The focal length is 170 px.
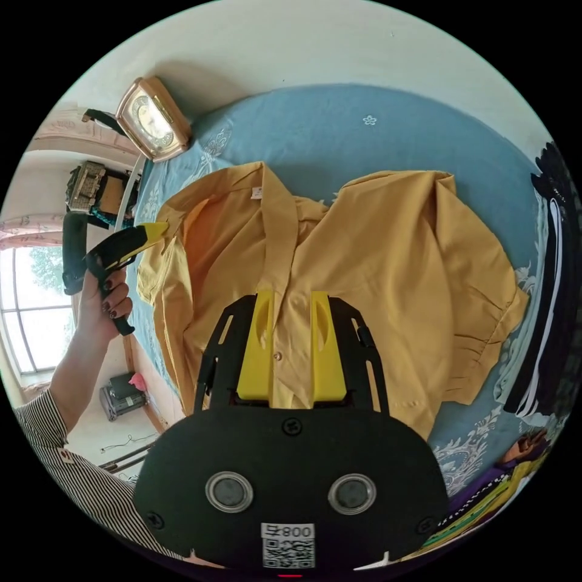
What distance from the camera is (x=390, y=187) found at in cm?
17.7

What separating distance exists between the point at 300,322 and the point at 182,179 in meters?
0.622

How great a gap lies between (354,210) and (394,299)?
0.434 ft

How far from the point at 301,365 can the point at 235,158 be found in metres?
0.486

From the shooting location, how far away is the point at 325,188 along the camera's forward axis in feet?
0.811

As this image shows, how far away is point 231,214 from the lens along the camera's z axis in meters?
0.309

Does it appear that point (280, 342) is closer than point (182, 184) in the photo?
Yes

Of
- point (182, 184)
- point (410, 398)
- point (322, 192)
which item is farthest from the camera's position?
point (182, 184)

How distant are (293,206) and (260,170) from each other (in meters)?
0.103

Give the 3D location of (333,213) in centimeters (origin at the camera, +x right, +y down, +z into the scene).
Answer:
(5.6, -10.9, 20.7)

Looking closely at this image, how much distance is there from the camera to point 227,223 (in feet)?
1.028

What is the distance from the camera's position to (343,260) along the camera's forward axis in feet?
0.765

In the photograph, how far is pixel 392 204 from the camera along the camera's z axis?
0.184m

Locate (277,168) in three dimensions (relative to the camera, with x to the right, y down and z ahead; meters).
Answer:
(-0.029, -0.253, 0.281)

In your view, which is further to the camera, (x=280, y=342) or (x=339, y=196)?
(x=280, y=342)

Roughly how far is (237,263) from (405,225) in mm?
286

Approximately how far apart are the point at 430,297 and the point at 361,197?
0.160m

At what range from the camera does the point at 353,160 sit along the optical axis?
0.220m

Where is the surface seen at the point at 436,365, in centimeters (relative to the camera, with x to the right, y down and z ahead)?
(19.1, 9.3, 16.4)

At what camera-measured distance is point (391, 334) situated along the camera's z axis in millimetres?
211

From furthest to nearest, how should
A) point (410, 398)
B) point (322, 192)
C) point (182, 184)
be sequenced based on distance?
point (182, 184), point (322, 192), point (410, 398)

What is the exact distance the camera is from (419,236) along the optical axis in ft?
0.579
